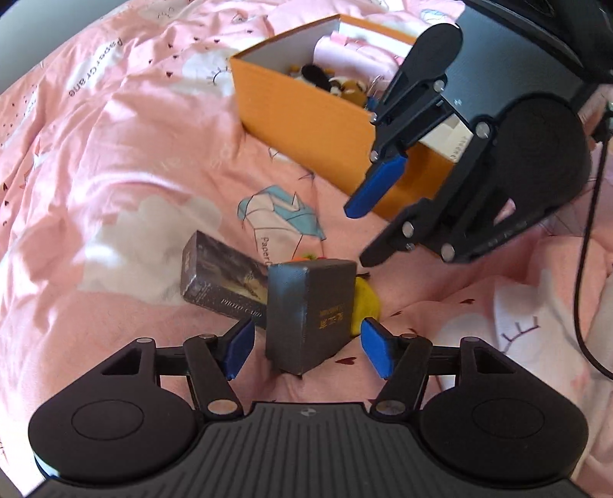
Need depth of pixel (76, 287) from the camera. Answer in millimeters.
158 mm
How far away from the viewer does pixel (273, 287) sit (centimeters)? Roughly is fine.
18 cm
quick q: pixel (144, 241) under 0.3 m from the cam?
Yes
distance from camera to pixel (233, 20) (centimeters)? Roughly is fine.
46 cm
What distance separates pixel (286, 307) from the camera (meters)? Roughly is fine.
0.18 m
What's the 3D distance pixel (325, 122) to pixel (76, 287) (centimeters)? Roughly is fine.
25 cm
